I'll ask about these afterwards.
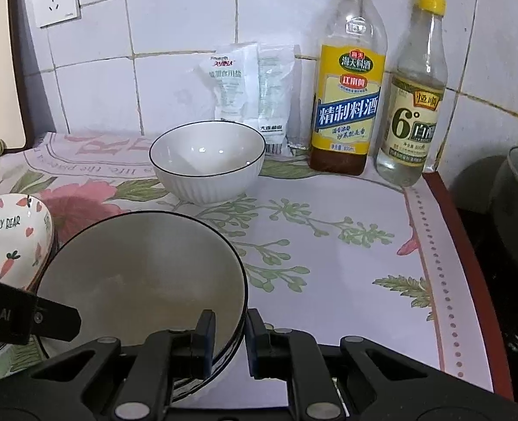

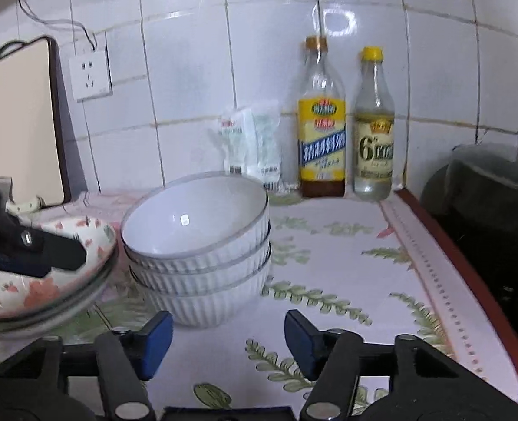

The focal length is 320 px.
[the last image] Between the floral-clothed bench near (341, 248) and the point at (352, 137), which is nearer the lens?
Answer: the floral-clothed bench near (341, 248)
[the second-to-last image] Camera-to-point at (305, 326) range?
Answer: 23.3 cm
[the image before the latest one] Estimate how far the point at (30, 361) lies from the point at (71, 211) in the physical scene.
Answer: 18.8 cm
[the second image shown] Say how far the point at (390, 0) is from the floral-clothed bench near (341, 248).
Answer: 43.5 cm
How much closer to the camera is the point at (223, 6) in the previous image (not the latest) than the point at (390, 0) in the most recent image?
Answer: 8.6 cm
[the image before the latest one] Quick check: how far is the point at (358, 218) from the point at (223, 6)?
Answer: 30.5 cm
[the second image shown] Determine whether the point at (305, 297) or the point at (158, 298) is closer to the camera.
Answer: the point at (158, 298)
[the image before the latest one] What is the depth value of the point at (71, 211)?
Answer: 32.7 cm
